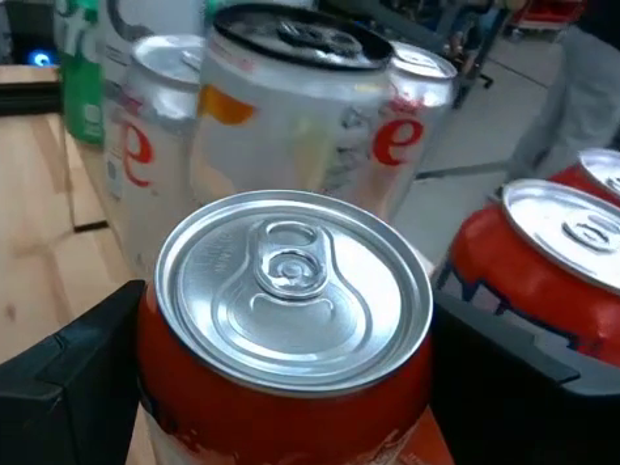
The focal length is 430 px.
relative to the silver can at 294,76, is the red can at 611,174 left or right in the picture?
Right
is the silver can at 294,76 down or up from the red can at 611,174 in the frame
Up
